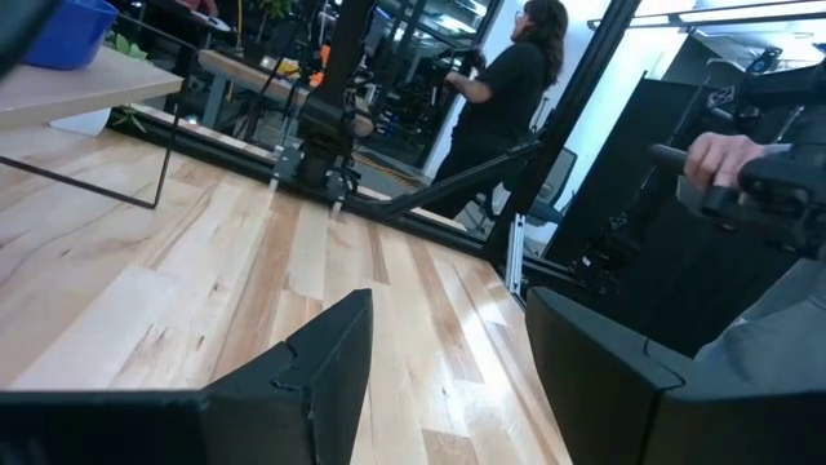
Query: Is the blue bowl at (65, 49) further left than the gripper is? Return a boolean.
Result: true
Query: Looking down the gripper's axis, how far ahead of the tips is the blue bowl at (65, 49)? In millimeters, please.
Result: 210 millimeters
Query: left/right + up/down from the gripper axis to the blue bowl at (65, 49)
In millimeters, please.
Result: 249 millimeters to the left, then 79 millimeters up
